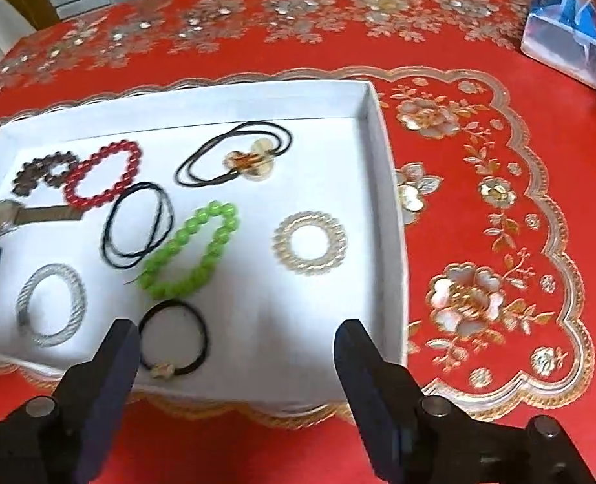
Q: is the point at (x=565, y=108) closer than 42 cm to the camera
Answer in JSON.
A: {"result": true}
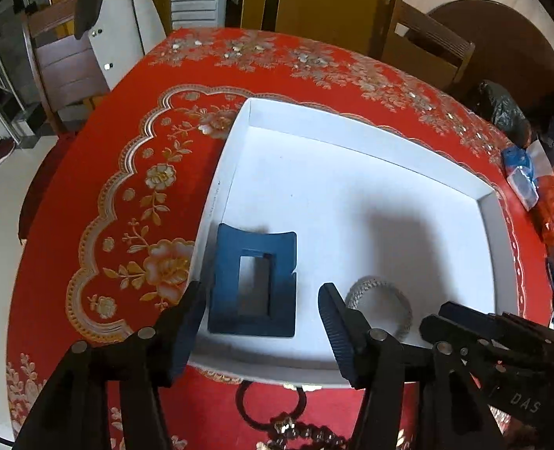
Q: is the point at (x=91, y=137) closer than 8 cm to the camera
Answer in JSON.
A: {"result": false}
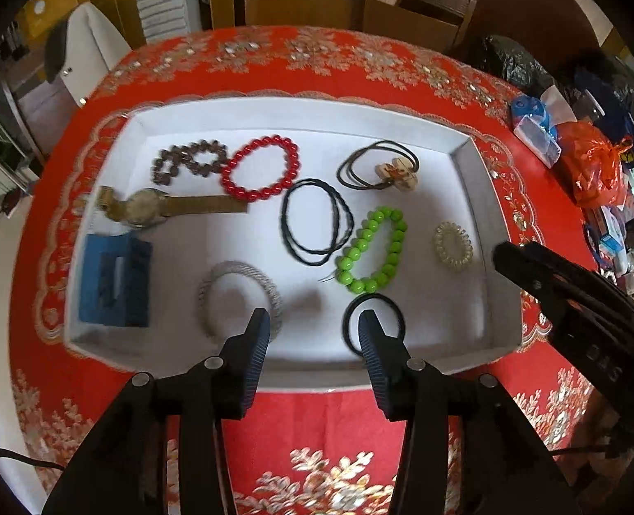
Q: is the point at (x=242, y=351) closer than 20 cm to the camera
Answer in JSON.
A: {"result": true}
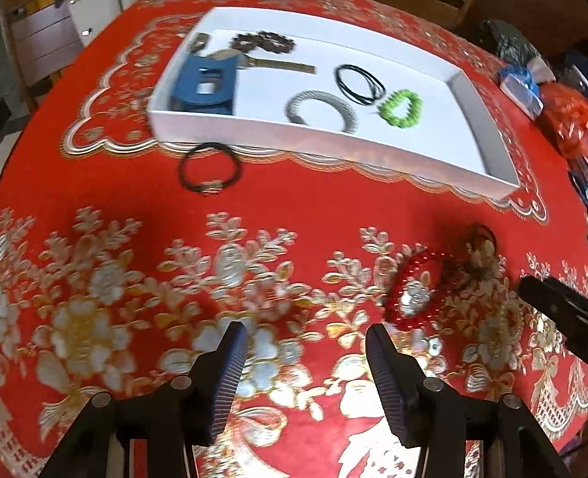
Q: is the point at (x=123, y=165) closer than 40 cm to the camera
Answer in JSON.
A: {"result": true}
